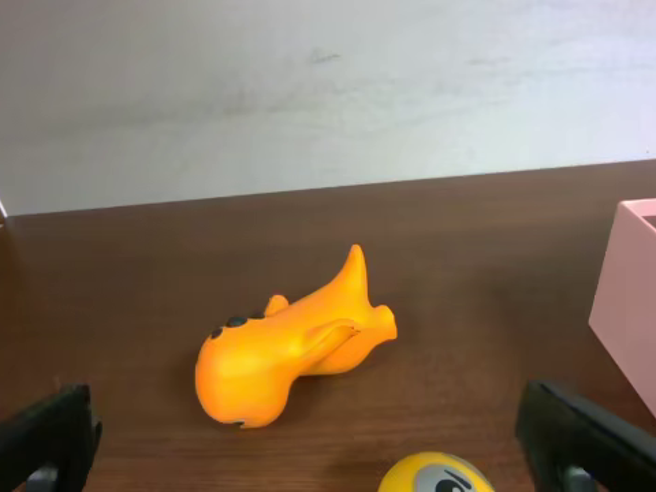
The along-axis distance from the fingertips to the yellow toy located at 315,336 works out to 16 cm.
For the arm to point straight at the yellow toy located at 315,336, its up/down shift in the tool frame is 10 cm down.
